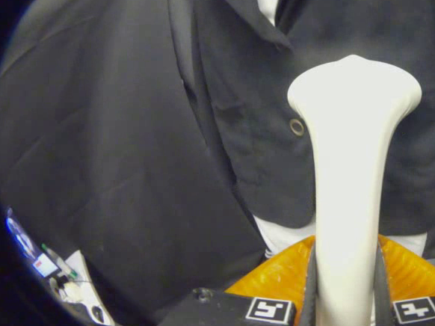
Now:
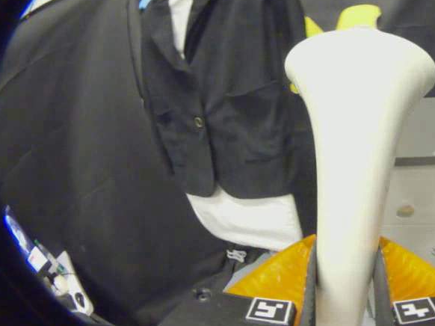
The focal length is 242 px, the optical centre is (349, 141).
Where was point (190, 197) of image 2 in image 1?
[260, 220]
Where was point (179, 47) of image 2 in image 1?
[267, 8]
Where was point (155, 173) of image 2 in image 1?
[193, 168]
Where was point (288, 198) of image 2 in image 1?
[423, 236]
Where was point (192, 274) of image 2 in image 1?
[226, 277]
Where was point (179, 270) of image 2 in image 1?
[211, 273]
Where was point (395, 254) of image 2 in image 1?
on the gripper
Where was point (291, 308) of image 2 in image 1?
on the gripper
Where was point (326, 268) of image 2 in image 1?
on the gripper
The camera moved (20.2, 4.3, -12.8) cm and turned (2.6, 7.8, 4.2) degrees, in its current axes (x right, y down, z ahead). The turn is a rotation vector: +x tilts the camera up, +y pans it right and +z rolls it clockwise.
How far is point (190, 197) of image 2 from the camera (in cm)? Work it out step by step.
Match in image 1: (260, 220)
Lens distortion: too large to triangulate
Estimated depth ≈ 50.9 cm
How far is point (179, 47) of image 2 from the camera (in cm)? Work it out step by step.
Match in image 1: (267, 8)
Lens distortion: too large to triangulate
Estimated depth ≈ 38.5 cm
